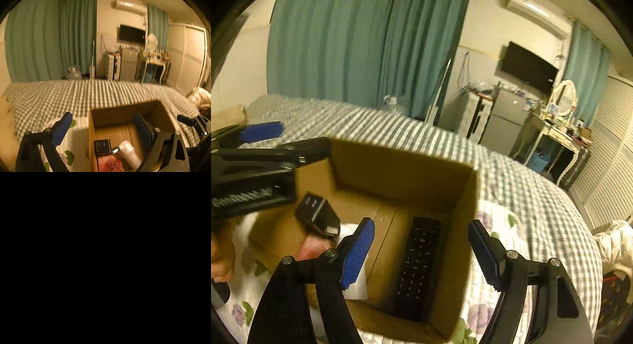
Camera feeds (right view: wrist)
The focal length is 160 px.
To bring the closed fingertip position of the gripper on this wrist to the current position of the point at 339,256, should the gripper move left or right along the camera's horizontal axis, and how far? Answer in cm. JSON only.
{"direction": "left", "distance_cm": 4.3}

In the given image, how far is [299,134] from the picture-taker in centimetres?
33.0

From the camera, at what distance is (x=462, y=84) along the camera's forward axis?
171.3 cm

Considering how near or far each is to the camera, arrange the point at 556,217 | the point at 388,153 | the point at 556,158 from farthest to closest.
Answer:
the point at 556,158
the point at 556,217
the point at 388,153

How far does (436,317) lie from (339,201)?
0.731 feet

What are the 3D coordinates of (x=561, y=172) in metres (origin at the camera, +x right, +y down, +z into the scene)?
(1.924, -0.064, 1.633)

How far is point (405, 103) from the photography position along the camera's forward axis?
190.2 centimetres

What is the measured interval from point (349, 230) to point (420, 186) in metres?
0.11

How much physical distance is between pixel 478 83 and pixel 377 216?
177.0 cm

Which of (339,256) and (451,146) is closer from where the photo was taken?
(339,256)

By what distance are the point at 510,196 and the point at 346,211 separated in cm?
32.4

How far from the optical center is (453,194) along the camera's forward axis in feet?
0.71

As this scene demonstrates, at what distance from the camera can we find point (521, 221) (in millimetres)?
268

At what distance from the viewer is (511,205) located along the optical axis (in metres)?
0.30

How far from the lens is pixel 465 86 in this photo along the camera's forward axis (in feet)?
5.64

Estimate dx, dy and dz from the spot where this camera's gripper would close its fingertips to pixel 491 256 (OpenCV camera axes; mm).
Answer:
(36, 4, -56)

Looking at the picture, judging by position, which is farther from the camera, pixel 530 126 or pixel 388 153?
pixel 530 126

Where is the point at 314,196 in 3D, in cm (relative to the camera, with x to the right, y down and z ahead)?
(-14.3, 2.5, 18.3)

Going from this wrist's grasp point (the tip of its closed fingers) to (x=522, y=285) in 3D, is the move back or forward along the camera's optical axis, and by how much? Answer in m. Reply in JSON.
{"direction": "back", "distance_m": 0.080}

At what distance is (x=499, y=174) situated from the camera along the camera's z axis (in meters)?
0.36

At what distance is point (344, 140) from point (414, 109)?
81.35 inches

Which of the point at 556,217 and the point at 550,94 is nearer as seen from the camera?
the point at 556,217

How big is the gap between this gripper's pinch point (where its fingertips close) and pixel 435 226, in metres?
0.11

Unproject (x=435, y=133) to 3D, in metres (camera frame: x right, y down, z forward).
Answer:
(0.036, -0.114, 0.412)

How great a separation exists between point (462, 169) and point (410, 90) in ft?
6.87

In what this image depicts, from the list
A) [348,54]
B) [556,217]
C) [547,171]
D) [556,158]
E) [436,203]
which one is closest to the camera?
[436,203]

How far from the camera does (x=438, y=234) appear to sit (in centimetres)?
22.1
